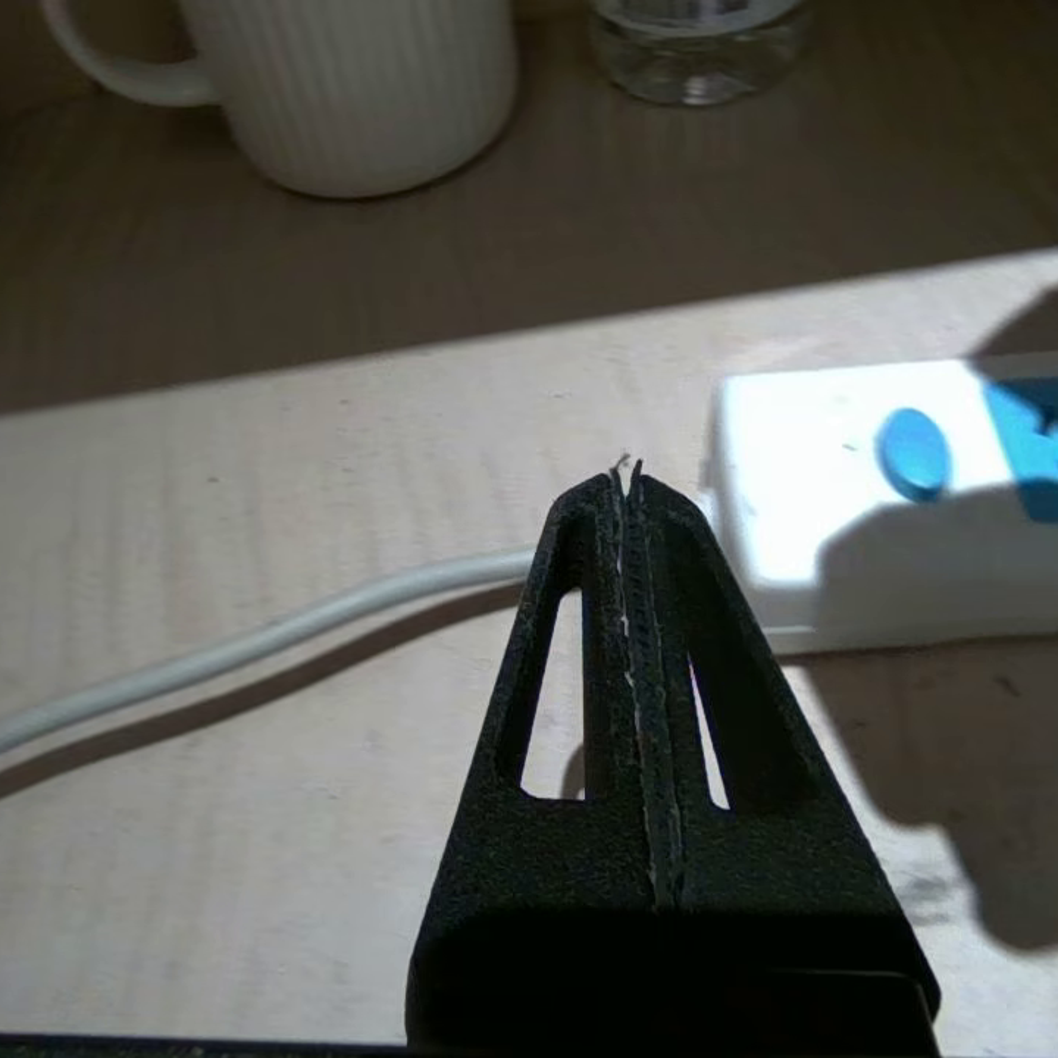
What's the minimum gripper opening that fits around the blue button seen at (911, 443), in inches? Somewhere near 0.5in.
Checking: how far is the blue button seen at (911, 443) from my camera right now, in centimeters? The camera is 17.4cm from the blue button seen at (911, 443).
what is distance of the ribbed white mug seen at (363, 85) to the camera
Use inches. Roughly 10.3in from the viewpoint.
